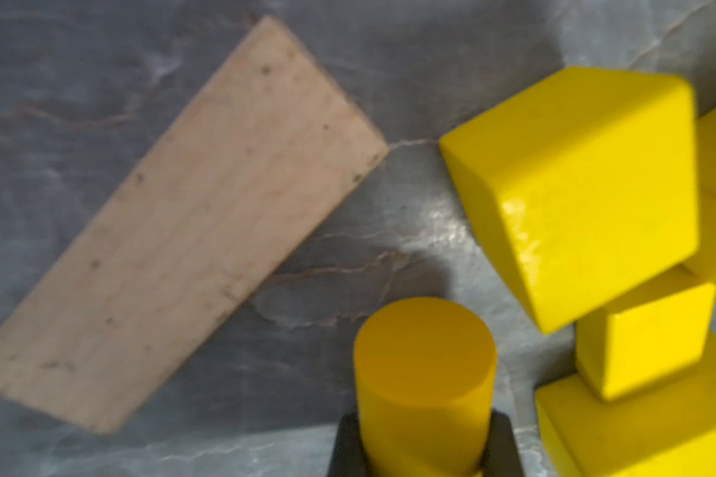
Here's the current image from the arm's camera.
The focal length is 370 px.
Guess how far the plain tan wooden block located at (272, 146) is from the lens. 5.6 cm or so.
